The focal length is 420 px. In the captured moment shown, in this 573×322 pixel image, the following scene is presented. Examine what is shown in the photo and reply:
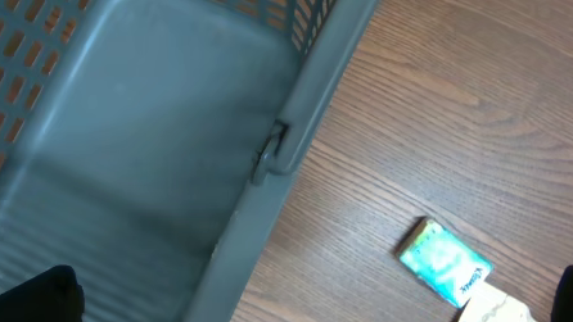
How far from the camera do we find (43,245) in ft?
1.371

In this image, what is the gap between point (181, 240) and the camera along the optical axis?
415 millimetres

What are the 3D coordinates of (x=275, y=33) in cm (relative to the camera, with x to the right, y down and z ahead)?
(-1.1, -13.0, 42.1)

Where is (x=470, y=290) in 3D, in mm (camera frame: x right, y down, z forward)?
(173, 122, 393)

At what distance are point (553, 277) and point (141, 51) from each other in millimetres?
478

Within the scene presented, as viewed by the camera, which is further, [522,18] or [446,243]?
[522,18]

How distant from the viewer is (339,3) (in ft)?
0.532

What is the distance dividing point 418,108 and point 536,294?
221 mm

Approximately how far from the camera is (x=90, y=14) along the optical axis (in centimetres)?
42.5

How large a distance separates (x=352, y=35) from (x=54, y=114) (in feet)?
1.229

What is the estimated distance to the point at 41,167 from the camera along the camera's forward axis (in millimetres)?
424

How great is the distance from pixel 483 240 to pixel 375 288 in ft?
0.395

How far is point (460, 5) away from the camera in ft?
1.461

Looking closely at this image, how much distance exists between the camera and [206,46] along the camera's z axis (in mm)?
429

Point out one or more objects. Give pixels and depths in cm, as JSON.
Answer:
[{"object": "floor", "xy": [420, 105], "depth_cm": 43.8}]

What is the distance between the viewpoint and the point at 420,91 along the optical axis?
439mm
